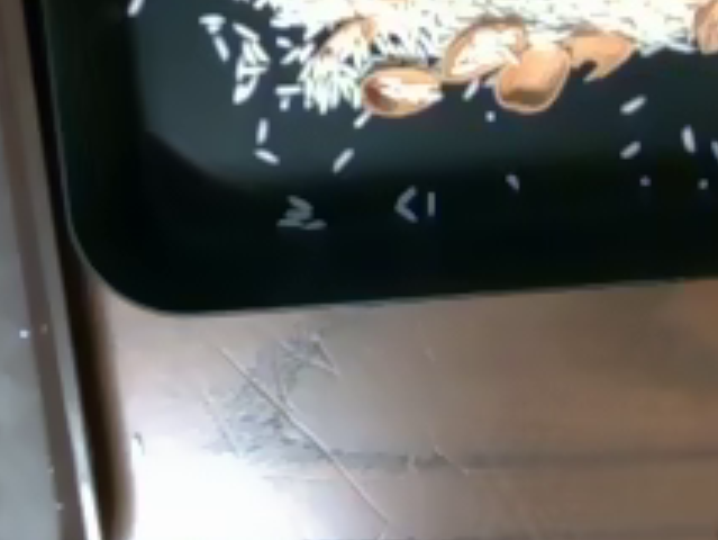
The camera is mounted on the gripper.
**Question:** How far is the spot at pixel 463,82 from me, looking through this camera? (Unit: mm)
**Answer:** about 270 millimeters

**Question:** which is nearer, the spot at pixel 85,231 or the spot at pixel 1,342
**Answer:** the spot at pixel 85,231

**Question:** What is the true 3D distance from the spot at pixel 463,82 to the spot at pixel 557,217? (Unit: mm)
**Answer:** about 41 millimeters

**Question:** Please compute the straight-line distance between the spot at pixel 692,153 and the spot at pixel 85,231. (Unit: mm)
**Answer:** about 147 millimeters

**Question:** Tell me the distance between the spot at pixel 1,342 and the spot at pixel 628,129. (Unit: mm)
**Answer:** about 169 millimeters

**Question:** Along the viewing direction, how far away is the spot at pixel 692,153? (Unit: mm)
**Answer:** about 274 millimeters

**Question:** Along the viewing direction, how far away is the spot at pixel 557,217? (Unit: mm)
**Answer:** about 278 millimeters

**Question:** Give the depth of the spot at pixel 102,450 relative to the camera. (Unit: mm)
**Answer:** about 296 millimeters

